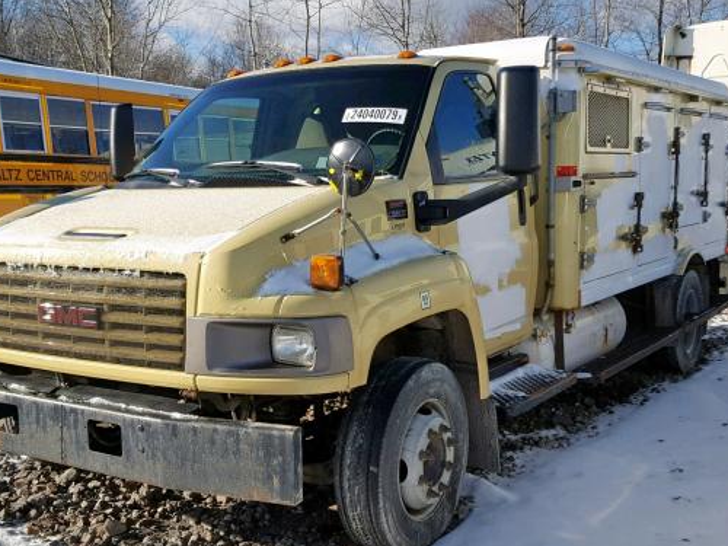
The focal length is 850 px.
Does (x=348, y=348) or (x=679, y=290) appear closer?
(x=348, y=348)

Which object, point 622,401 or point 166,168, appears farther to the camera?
point 622,401

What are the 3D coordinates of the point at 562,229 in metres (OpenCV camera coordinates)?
(1.23, -0.27, 5.32)

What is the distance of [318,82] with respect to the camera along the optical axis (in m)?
4.59

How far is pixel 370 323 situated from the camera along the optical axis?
340cm

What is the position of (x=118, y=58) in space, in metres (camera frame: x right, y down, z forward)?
(-7.65, -6.67, 26.17)

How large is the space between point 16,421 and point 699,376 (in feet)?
18.4

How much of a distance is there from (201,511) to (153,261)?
1.49 m

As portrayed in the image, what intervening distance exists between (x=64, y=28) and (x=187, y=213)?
990 inches

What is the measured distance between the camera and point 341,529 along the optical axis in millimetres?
4056

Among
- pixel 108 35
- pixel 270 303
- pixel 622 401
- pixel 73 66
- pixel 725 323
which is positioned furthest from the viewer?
pixel 73 66

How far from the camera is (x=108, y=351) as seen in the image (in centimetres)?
349

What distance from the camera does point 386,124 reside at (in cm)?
420

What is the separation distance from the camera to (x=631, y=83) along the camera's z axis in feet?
19.8

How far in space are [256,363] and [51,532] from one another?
5.17 feet

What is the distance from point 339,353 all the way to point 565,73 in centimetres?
290

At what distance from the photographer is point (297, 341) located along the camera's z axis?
3231mm

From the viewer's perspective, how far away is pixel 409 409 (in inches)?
143

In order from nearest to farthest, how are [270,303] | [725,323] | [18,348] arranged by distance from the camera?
[270,303] < [18,348] < [725,323]

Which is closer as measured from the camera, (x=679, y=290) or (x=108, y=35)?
(x=679, y=290)

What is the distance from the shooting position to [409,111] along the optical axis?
4.23 metres

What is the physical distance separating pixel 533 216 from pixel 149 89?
30.2 feet

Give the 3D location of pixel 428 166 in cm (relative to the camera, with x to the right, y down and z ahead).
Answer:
(32, -52, 418)
